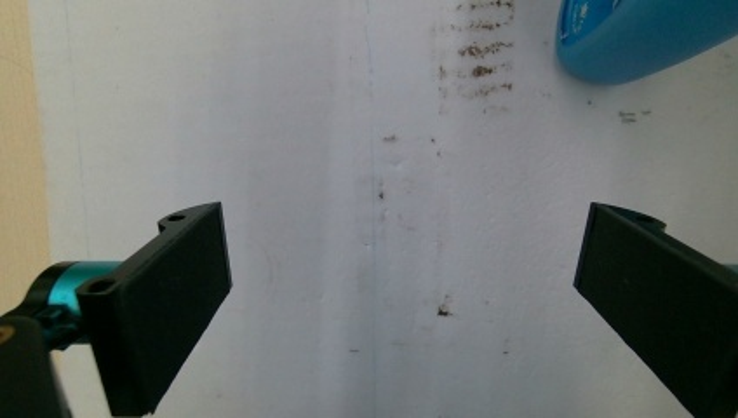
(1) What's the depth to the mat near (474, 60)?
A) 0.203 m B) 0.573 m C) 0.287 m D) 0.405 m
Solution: A) 0.203 m
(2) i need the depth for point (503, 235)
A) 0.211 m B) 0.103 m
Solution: A) 0.211 m
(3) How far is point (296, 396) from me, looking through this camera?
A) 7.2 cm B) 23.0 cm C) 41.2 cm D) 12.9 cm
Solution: B) 23.0 cm
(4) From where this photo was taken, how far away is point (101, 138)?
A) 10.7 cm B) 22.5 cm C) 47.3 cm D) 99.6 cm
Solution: B) 22.5 cm
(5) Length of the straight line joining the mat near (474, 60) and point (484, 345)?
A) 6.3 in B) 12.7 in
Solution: A) 6.3 in
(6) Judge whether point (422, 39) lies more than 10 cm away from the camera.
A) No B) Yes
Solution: B) Yes
